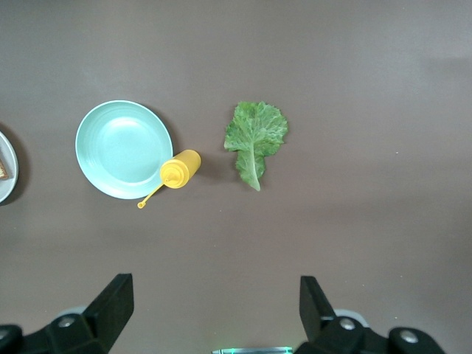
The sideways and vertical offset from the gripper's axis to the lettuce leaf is 5.5 centimeters to the right and 11.0 centimeters up.
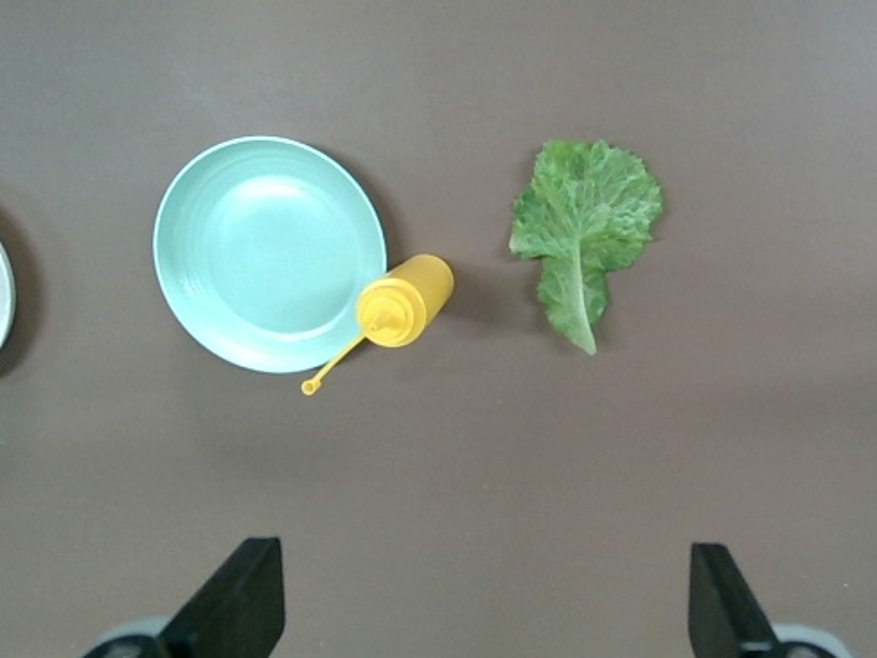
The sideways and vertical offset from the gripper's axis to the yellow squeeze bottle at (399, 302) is 7.7 centimeters to the left and 2.7 centimeters up.
